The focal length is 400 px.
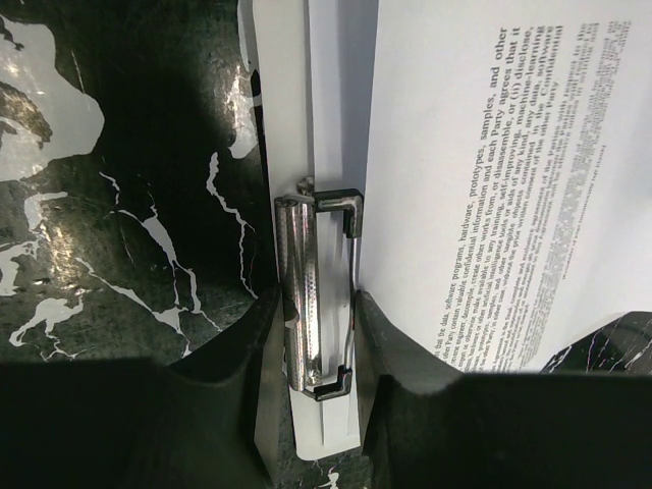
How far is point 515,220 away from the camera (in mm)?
181

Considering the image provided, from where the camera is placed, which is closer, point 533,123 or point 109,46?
point 109,46

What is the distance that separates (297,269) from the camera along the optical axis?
13.6cm

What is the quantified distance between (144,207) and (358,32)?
80 mm

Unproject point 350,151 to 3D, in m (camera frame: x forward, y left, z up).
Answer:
(0.131, -0.008, 0.032)

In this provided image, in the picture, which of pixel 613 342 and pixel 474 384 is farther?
pixel 613 342

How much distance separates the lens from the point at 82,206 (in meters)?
0.109

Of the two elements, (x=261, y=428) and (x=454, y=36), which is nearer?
(x=261, y=428)

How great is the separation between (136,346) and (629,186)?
24.9 cm

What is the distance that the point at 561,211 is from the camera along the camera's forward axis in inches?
7.61

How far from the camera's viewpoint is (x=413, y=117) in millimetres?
133

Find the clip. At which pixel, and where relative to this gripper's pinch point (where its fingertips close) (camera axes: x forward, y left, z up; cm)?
(301,295), offset (-0.7, 0.8, 0.2)

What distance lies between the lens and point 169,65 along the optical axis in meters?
0.102

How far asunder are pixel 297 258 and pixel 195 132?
0.050 m

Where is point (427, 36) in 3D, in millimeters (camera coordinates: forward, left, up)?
(121, -31, 65)

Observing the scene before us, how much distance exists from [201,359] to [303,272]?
61mm

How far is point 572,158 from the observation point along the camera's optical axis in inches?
6.99

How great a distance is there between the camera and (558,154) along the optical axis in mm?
172
